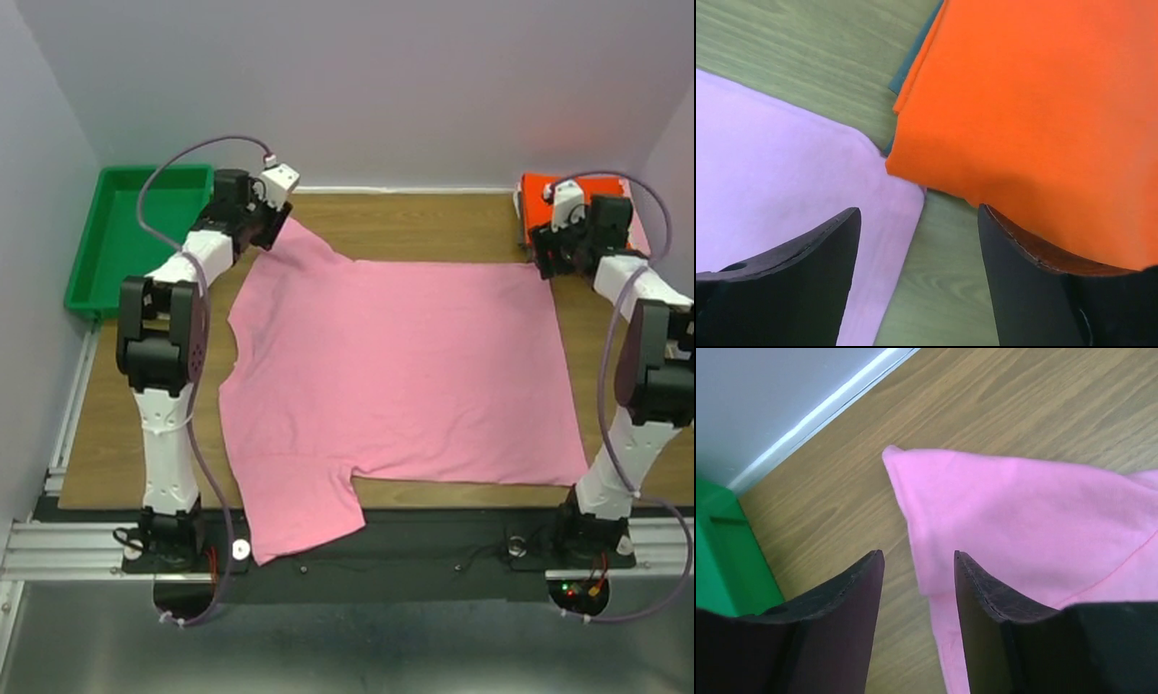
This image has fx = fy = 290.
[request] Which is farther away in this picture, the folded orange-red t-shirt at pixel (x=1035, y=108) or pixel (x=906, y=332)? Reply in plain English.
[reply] Pixel (x=906, y=332) sits farther back.
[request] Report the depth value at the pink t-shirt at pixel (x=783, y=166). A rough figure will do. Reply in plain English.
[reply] 211 millimetres, roughly.
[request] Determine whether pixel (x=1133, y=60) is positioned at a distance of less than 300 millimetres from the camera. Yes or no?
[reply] Yes
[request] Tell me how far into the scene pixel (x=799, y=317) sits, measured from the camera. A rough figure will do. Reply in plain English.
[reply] 80 millimetres from the camera.
